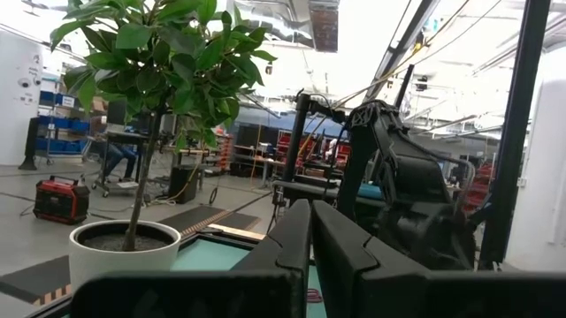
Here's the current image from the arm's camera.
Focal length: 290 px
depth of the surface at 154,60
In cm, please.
29.2
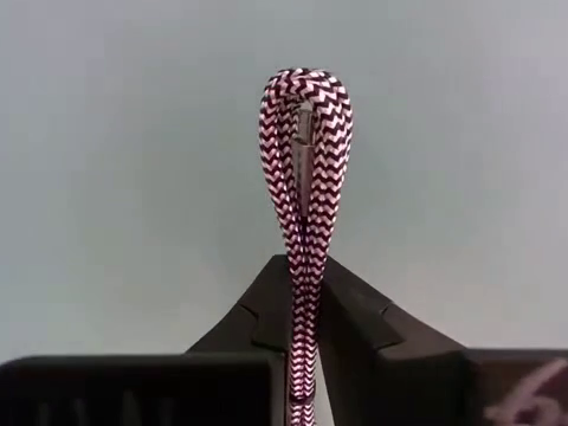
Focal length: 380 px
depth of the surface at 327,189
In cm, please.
8.3
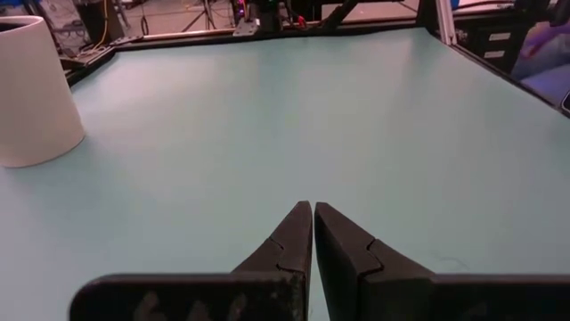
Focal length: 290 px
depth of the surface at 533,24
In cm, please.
63.8
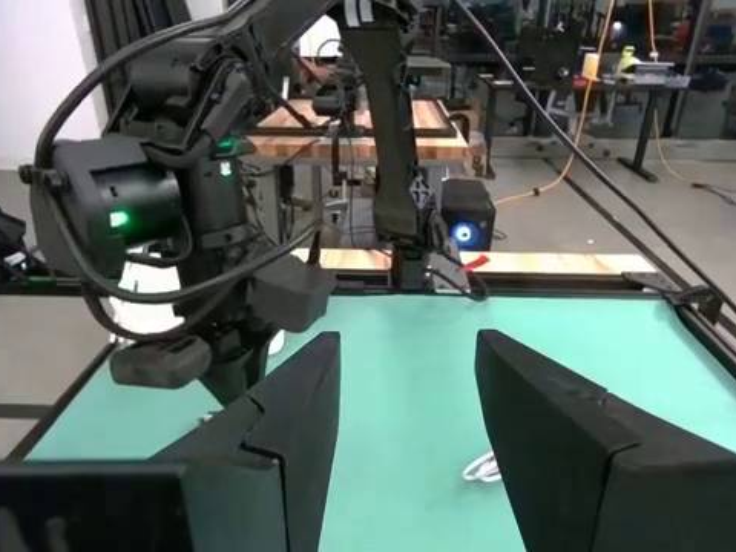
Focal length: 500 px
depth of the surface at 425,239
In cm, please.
66.5
